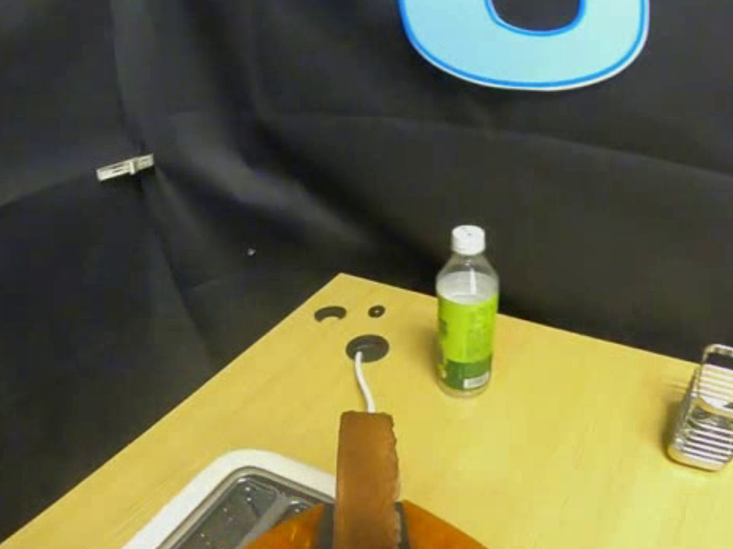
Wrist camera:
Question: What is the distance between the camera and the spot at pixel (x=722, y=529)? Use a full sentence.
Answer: The camera is separated from the spot at pixel (x=722, y=529) by 0.341 m.

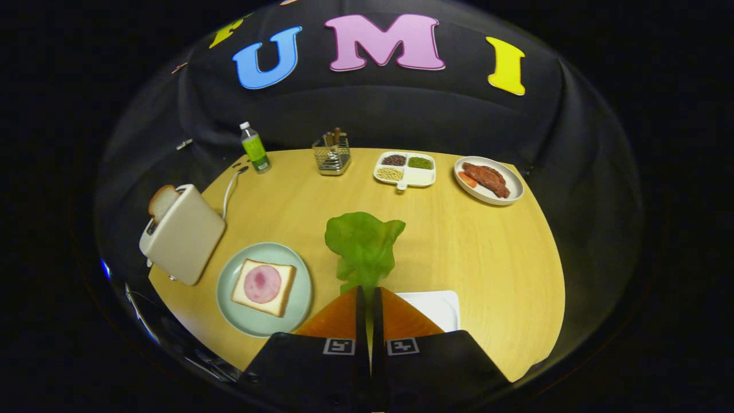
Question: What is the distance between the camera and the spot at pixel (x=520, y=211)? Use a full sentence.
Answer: The camera is separated from the spot at pixel (x=520, y=211) by 0.385 m.

